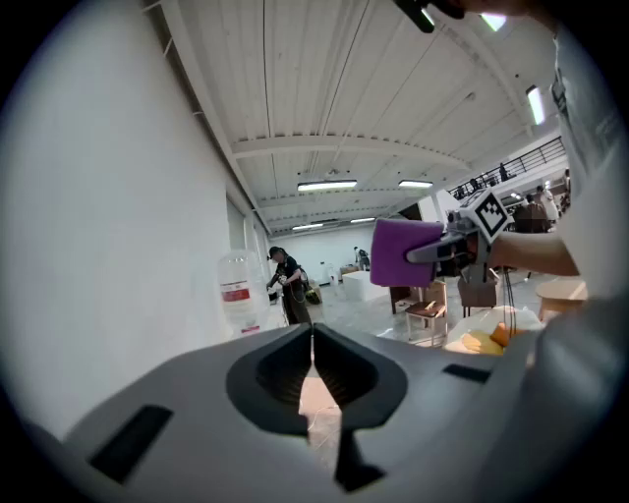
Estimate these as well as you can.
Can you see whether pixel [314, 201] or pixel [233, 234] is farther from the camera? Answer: pixel [314, 201]
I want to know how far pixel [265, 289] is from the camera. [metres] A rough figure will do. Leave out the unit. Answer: 0.9
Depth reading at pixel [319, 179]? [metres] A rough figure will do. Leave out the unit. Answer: 2.9
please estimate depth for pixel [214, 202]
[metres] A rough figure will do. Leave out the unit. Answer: 1.4
